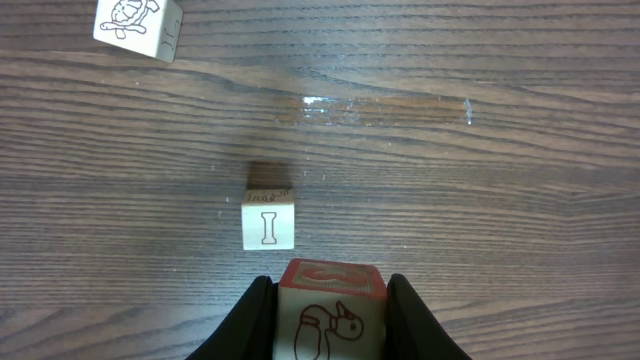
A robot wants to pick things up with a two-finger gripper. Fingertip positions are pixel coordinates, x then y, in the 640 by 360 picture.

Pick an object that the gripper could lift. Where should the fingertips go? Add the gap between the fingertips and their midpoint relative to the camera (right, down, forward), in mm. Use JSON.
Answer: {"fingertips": [[228, 214], [309, 212]], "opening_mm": 52, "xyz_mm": [-33, 21, 211]}

